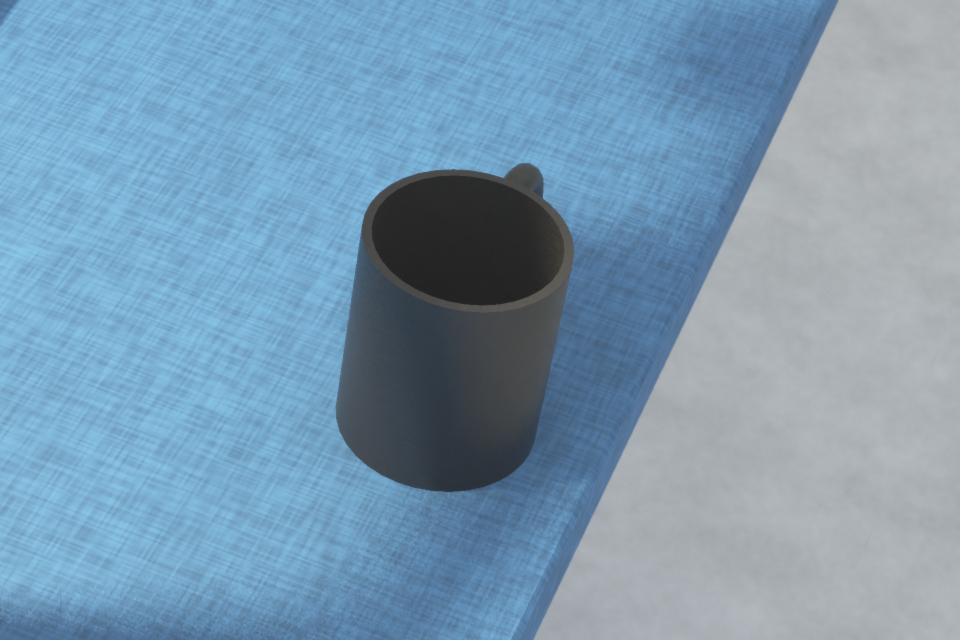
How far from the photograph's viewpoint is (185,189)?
0.981 metres

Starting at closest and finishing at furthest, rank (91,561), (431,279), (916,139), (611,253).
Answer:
(91,561) < (431,279) < (611,253) < (916,139)

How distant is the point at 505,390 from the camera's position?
868mm

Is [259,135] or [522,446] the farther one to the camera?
[259,135]

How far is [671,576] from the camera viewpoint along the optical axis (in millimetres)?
1725

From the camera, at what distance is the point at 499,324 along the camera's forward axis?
84.6cm

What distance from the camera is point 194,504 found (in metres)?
0.874

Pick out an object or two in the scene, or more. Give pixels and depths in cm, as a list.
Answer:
- mug [446, 359]: 85.4 cm

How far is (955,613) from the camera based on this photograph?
1735 millimetres

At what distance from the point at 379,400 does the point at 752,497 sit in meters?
0.933

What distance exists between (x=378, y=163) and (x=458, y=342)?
17.1 cm

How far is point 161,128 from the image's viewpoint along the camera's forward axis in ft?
3.291

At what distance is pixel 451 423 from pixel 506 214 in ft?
0.229

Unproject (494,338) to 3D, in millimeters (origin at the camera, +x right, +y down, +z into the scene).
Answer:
(4, 6, 850)

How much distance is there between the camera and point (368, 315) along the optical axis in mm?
863

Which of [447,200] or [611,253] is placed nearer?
[447,200]

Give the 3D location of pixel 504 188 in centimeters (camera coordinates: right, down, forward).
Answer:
(0.8, -4.1, 88.6)
